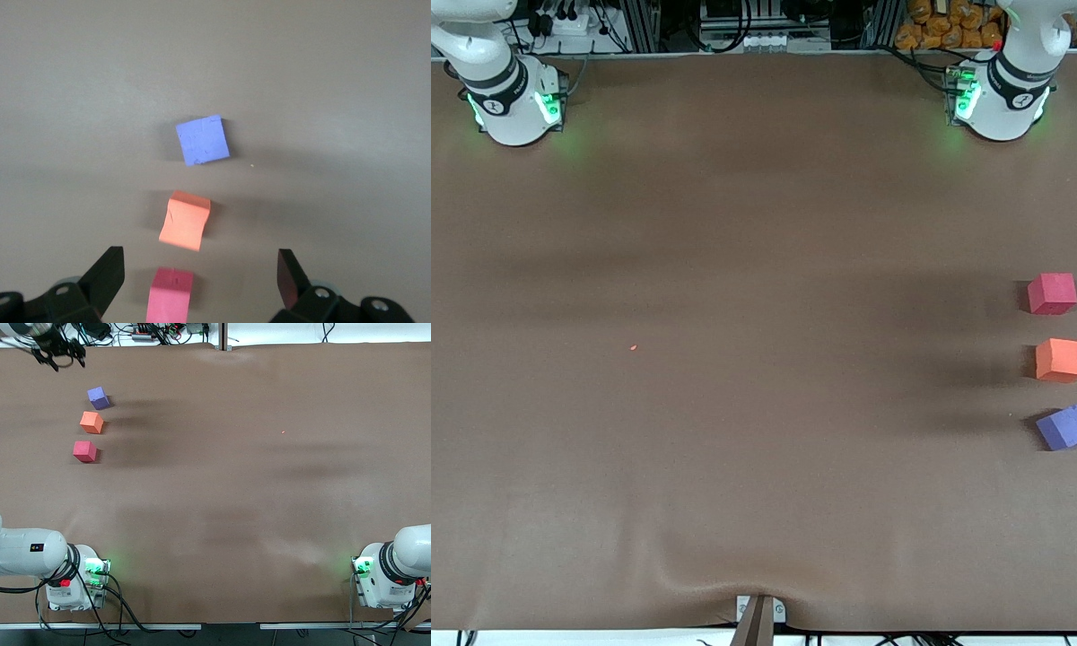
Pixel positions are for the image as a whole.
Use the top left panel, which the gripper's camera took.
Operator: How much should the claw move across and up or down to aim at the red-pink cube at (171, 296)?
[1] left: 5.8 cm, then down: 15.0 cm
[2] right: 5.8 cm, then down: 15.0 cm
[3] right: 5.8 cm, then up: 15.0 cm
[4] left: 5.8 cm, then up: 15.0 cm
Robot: [1]
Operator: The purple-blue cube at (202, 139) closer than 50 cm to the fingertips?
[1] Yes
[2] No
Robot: [1]
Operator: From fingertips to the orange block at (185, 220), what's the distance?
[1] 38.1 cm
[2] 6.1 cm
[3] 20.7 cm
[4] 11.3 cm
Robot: [3]
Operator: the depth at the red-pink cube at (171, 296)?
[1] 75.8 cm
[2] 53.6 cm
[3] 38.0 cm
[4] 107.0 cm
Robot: [3]
